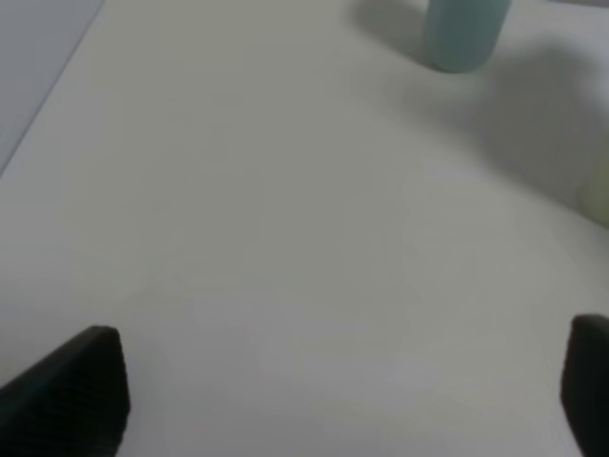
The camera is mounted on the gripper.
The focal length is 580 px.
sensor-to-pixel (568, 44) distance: 50 centimeters.
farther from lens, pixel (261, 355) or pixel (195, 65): Pixel (195, 65).
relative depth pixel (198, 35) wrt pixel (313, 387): 20 centimeters.
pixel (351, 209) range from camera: 38 centimeters.
